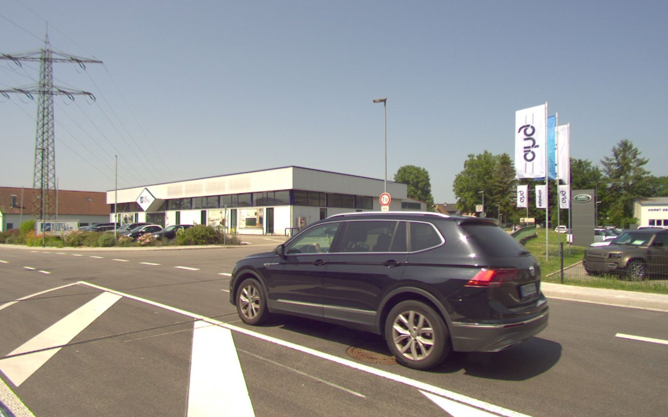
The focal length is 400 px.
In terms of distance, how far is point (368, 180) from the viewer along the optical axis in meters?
47.8

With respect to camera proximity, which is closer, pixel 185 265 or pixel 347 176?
pixel 185 265

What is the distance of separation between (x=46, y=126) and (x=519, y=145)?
67.3m

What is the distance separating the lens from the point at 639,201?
248 ft

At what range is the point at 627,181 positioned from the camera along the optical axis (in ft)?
247

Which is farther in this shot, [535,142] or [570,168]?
[570,168]

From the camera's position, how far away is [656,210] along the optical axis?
7109 cm

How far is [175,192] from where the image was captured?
2027 inches

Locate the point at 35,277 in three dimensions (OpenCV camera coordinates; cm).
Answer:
(-798, 180, 1049)

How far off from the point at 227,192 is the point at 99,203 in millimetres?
46596

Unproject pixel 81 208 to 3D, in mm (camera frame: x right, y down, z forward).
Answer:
(-46108, 1, 72101)

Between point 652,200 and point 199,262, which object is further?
point 652,200

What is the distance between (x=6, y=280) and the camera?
9.98 m

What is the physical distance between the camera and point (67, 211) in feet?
227

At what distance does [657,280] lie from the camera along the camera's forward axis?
3.02m

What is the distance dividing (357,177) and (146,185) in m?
31.4

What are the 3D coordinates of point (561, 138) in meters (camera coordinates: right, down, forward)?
(14.13, -4.25, 25.75)

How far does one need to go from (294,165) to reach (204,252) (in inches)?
679

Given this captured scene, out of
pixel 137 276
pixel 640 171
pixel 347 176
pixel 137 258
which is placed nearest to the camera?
pixel 137 276

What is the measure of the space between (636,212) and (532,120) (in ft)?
230

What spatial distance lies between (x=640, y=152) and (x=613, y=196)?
894cm

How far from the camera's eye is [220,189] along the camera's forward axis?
148 ft

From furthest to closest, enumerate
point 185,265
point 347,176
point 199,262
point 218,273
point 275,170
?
1. point 347,176
2. point 275,170
3. point 199,262
4. point 185,265
5. point 218,273
